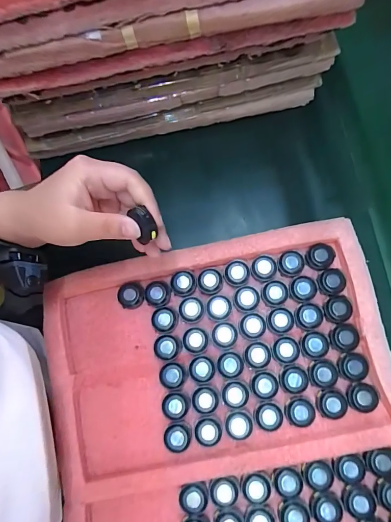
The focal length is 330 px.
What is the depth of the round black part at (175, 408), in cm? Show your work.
Endpoints: (175, 393), (175, 420)
Real size ≈ 2.9 cm
Size in pixels = 420 - 393 = 27 px
Distance = focal length * real size / size in pixels = 330 * 2.9 / 27 = 35.4 cm
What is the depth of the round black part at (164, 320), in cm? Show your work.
Endpoints: (164, 307), (164, 333)
Real size ≈ 2.9 cm
Size in pixels = 333 - 307 = 26 px
Distance = focal length * real size / size in pixels = 330 * 2.9 / 26 = 36.8 cm
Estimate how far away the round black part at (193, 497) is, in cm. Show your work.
Endpoints: (193, 483), (193, 515)
Real size ≈ 3.2 cm
Size in pixels = 515 - 483 = 32 px
Distance = focal length * real size / size in pixels = 330 * 3.2 / 32 = 33.0 cm
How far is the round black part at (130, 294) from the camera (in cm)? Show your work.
Endpoints: (130, 282), (130, 309)
Real size ≈ 3.1 cm
Size in pixels = 309 - 282 = 27 px
Distance = focal length * real size / size in pixels = 330 * 3.1 / 27 = 37.9 cm
